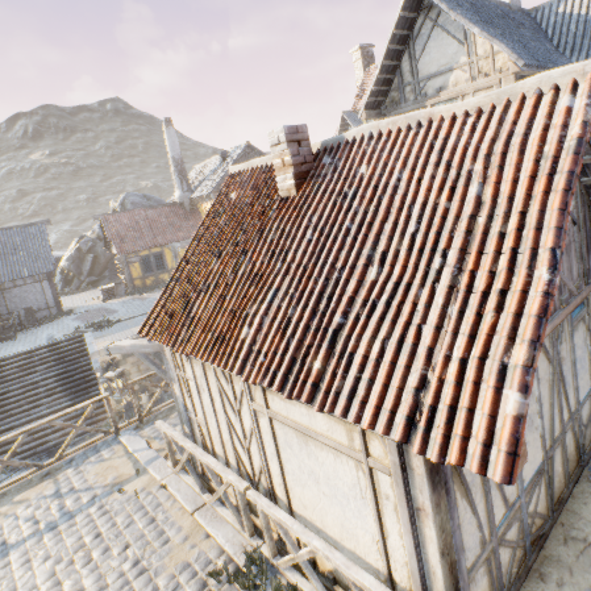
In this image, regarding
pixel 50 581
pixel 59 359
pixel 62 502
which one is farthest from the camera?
pixel 59 359

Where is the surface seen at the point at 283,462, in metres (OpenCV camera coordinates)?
(-0.13, 2.25, 6.09)

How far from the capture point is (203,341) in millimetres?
7102

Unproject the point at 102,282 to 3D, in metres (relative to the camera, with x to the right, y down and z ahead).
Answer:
(-16.28, -1.35, 37.57)

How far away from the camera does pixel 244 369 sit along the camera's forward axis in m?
6.02

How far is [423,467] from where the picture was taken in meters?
3.98

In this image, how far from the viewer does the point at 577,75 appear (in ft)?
13.5

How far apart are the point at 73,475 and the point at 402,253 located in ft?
30.6

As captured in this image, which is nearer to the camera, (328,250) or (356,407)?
(356,407)

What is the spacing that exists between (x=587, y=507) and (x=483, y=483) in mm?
2814

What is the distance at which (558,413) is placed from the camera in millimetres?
6106

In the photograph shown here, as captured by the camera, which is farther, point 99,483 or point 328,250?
point 99,483

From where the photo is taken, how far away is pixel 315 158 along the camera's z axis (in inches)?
294

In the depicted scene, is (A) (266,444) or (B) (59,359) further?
(B) (59,359)

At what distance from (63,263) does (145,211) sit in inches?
430

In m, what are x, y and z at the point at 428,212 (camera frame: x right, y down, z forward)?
(1.58, -0.99, 4.80)

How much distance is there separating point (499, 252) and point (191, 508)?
711 cm

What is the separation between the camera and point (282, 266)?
21.5ft

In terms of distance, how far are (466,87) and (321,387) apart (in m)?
9.57

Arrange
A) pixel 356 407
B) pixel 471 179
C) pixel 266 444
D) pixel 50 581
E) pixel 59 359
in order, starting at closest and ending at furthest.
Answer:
pixel 356 407 → pixel 471 179 → pixel 266 444 → pixel 50 581 → pixel 59 359

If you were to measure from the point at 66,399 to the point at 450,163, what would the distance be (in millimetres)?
20482

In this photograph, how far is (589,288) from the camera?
5.88 m

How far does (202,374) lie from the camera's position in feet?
24.5
